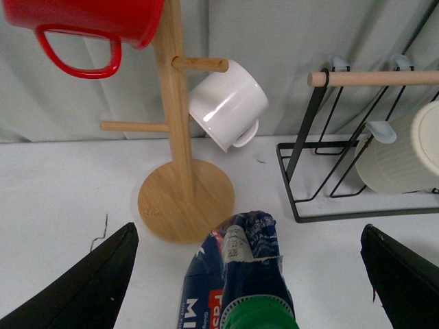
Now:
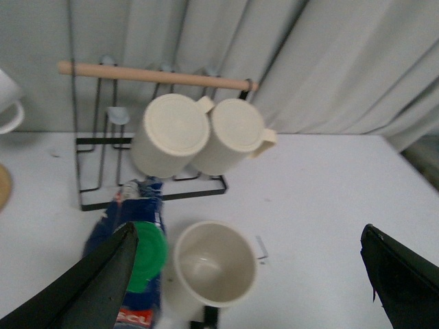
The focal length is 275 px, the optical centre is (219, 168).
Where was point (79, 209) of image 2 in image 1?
[294, 220]
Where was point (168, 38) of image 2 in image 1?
[412, 25]
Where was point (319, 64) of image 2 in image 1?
out of view
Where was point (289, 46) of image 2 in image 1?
out of view
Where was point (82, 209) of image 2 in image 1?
[298, 221]
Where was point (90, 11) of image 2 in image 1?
[335, 9]
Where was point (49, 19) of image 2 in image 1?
[295, 27]
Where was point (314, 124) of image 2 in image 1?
out of view
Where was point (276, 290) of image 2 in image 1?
out of view
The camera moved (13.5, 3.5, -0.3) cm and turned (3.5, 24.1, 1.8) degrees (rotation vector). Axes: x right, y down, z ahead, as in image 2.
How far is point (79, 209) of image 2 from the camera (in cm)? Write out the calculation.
Same point in image 1: (294, 220)
Lens distortion: small
Corrected for the turn = (294, 220) rotated by (-3.5, -24.1, -1.8) degrees = (178, 236)
Disparity in x = 178 - 79 = 99 px
Pixels from centre = 178 - 219 = -41 px
Depth = (focal length · move right - pixels from centre · move ahead) / disparity = (275 · 13.5 - (-41) · (-0.3)) / 99 = (3712.5 - 12.3) / 99 = 3700.2 / 99 = 37.4 cm
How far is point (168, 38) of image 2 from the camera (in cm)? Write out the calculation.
Same point in image 1: (412, 25)
Lens distortion: small
Corrected for the turn = (412, 25) rotated by (-3.5, -24.1, -1.8) degrees = (266, 64)
Disparity in x = 266 - 168 = 98 px
Pixels from centre = 266 - 219 = 47 px
Depth = (focal length · move right - pixels from centre · move ahead) / disparity = (275 · 13.5 - 47 · (-0.3)) / 98 = (3712.5 - (-14.1)) / 98 = 3726.6 / 98 = 38.0 cm
